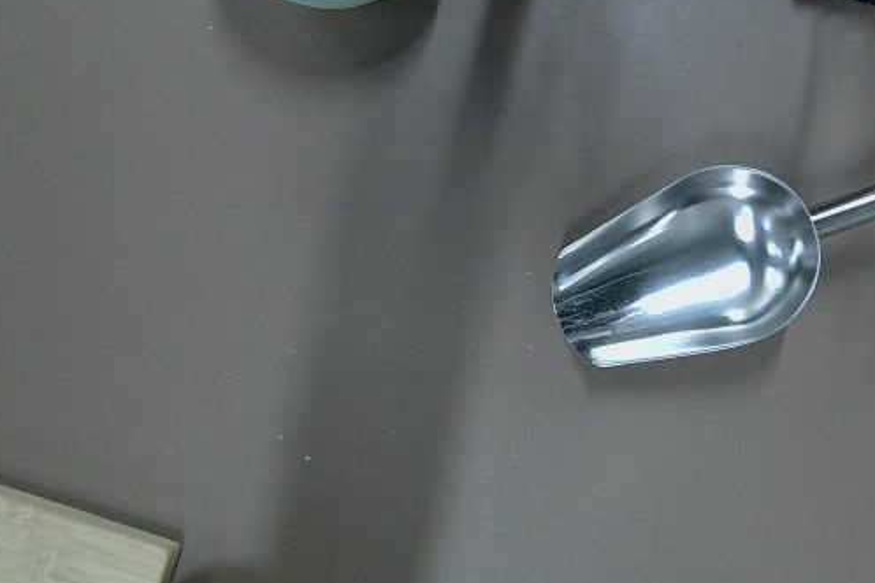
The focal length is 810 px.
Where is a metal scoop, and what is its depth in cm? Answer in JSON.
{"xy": [708, 266], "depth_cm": 45.4}
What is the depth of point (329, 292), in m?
0.474
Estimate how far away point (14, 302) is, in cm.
47.3
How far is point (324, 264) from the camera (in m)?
0.475
